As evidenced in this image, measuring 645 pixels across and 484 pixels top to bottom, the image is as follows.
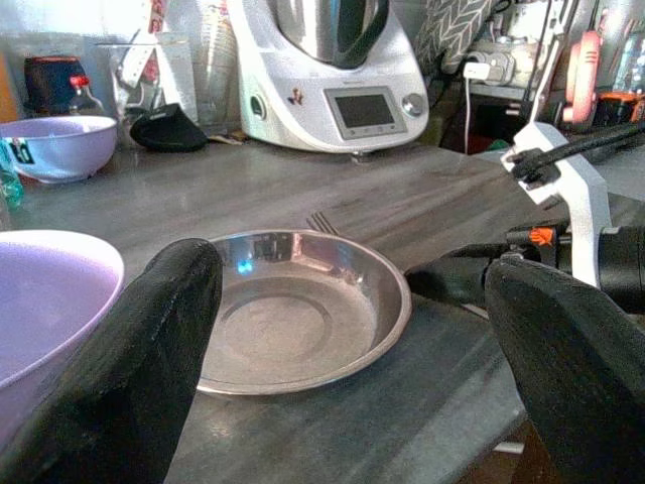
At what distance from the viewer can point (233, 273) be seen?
28.3cm

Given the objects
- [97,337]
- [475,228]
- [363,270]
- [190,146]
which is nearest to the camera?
[97,337]

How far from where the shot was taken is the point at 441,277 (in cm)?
26.0

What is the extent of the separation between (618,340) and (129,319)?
3.05 inches

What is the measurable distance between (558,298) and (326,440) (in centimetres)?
14.6

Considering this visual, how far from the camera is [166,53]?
614mm

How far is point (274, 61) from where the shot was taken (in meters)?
0.573

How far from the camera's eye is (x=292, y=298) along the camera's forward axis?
0.277 m

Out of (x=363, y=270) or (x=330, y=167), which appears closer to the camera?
(x=363, y=270)

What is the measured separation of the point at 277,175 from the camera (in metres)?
0.539

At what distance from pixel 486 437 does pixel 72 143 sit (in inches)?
19.59

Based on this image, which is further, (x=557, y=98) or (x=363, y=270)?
(x=557, y=98)

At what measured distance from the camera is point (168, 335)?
69mm

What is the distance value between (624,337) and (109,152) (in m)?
0.574

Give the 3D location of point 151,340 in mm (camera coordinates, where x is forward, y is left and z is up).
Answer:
(63, 27, -16)

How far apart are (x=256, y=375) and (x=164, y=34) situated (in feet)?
1.961

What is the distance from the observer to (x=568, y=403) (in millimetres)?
69

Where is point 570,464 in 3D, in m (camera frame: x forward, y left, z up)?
(0.069, -0.042, -0.039)

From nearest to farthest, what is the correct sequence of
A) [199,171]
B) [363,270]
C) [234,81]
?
[363,270]
[199,171]
[234,81]

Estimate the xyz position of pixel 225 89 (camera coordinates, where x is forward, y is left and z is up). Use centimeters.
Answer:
(71.4, 18.0, 26.6)

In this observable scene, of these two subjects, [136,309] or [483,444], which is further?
[483,444]

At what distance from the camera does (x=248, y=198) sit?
0.464 meters

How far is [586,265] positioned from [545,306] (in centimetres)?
15.9
